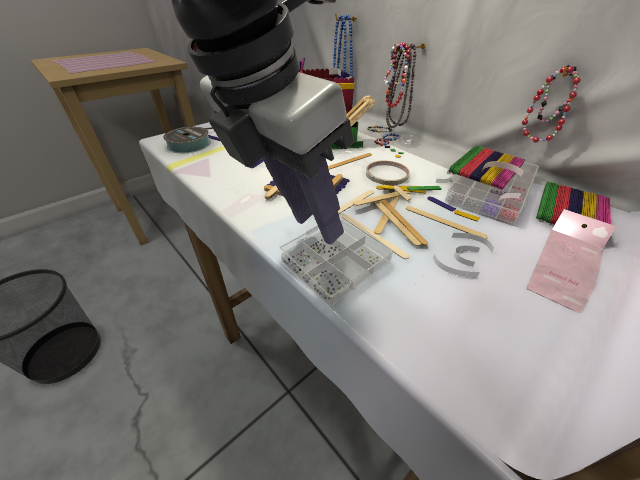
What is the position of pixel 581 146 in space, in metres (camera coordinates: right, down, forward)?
(0.394, -0.141, 0.454)

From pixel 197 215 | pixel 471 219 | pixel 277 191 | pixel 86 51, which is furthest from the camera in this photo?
pixel 86 51

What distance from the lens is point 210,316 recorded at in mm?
1170

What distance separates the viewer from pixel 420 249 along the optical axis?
37.3cm

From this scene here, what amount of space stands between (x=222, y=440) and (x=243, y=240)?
29.68 inches

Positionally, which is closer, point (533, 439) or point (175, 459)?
point (533, 439)

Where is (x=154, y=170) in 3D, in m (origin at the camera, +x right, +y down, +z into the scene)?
(-0.341, -0.143, 0.621)

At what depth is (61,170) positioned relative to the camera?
60.52 inches

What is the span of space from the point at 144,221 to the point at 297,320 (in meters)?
1.571

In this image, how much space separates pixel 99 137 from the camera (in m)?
1.576

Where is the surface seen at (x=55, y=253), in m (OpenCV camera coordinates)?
(-1.259, 0.064, 1.433)

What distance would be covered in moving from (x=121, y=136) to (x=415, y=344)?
6.280 feet

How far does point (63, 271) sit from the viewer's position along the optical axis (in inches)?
52.95

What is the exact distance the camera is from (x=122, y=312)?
118.1cm

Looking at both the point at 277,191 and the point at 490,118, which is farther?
the point at 490,118

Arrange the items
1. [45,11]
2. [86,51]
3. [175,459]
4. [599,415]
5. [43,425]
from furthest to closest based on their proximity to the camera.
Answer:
1. [86,51]
2. [45,11]
3. [43,425]
4. [175,459]
5. [599,415]

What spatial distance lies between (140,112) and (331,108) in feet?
6.097

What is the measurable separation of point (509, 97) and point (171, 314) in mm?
1240

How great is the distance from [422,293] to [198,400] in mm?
901

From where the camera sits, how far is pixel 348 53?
69.7 centimetres

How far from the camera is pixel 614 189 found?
45.0 cm

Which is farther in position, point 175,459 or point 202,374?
point 202,374

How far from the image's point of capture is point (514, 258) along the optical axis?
0.362 meters
